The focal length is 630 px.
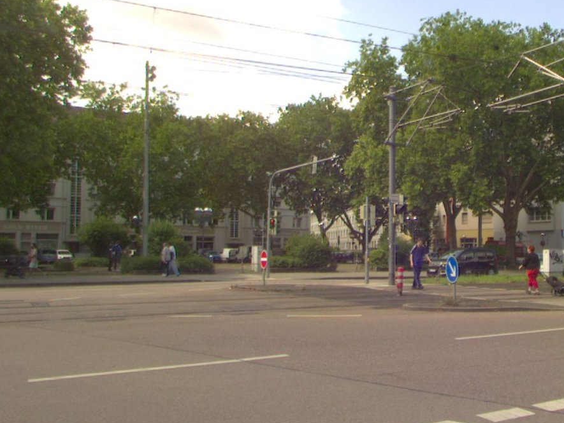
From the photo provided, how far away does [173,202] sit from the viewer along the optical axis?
2427 inches

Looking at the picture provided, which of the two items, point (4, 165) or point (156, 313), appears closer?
point (156, 313)

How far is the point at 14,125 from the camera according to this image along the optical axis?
1258 inches

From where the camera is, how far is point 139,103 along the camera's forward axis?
69038mm

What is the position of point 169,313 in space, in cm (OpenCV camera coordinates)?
(-231, 205, 1351)

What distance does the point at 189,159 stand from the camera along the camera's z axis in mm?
66355

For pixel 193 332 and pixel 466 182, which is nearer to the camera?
pixel 193 332

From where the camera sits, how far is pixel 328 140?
68643 mm

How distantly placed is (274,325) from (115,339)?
9.26ft

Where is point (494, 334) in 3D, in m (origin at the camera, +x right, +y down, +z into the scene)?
(3.63, 2.02, 10.24)

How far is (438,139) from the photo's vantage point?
156 ft

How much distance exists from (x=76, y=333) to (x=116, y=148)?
55.5 m

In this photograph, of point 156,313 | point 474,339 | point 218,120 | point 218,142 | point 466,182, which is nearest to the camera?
point 474,339

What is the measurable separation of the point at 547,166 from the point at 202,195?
41.7 meters

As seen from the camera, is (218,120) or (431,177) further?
(218,120)

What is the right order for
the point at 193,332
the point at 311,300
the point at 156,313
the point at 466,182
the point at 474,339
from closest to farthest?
the point at 474,339 → the point at 193,332 → the point at 156,313 → the point at 311,300 → the point at 466,182

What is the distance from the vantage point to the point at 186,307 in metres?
14.8

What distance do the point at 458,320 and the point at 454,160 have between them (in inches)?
1481

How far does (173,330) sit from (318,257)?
3060 centimetres

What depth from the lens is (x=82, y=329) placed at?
36.2 feet

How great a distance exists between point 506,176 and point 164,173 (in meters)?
32.4

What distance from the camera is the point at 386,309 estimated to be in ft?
45.6

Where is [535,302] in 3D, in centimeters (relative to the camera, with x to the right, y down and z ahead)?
(654, 228, 1545)
